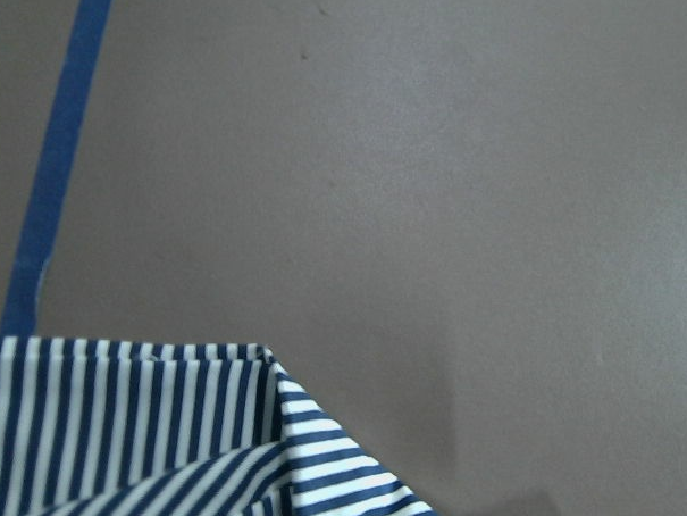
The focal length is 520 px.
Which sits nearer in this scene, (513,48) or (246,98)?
(246,98)

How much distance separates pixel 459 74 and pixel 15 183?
0.166m

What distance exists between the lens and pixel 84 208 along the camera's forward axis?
0.556 feet

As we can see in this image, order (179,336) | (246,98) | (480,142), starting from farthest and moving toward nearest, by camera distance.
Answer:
(480,142)
(246,98)
(179,336)

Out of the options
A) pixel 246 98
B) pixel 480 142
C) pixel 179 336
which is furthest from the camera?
pixel 480 142

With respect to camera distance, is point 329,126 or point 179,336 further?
point 329,126

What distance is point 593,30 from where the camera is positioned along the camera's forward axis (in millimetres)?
237

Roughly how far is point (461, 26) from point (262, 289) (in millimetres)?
138

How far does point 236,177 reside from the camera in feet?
0.603

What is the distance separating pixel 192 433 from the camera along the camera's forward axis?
0.529 feet

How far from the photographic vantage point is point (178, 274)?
0.565 feet

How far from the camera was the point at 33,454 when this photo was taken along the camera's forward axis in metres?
0.150

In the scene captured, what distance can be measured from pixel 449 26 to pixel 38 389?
20.0 centimetres

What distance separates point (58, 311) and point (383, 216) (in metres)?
0.112

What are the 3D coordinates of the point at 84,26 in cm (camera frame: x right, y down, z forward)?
(-8.9, -7.9, 18.1)

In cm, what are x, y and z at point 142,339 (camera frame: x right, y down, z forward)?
(-6.3, 2.6, 16.6)

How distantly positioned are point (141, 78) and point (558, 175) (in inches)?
6.48

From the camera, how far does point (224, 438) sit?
6.42 inches

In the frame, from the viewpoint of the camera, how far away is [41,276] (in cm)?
16.2

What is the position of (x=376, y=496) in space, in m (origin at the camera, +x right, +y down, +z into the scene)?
(0.010, 0.075, 0.165)

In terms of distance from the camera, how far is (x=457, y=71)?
215 mm

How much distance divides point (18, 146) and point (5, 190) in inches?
0.60
